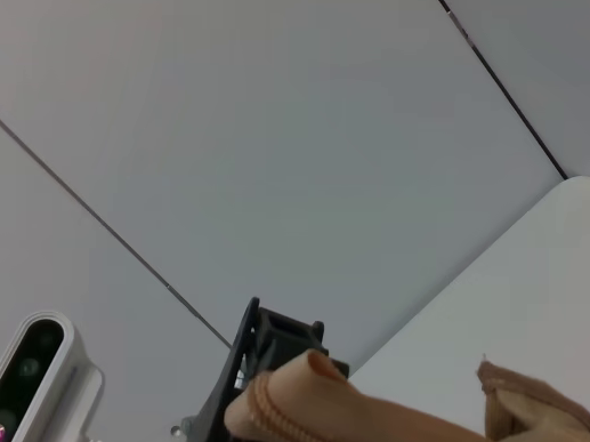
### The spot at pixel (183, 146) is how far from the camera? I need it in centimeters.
around 70 cm

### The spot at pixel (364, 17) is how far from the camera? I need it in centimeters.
around 72 cm

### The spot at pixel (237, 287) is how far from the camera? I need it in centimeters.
around 74 cm

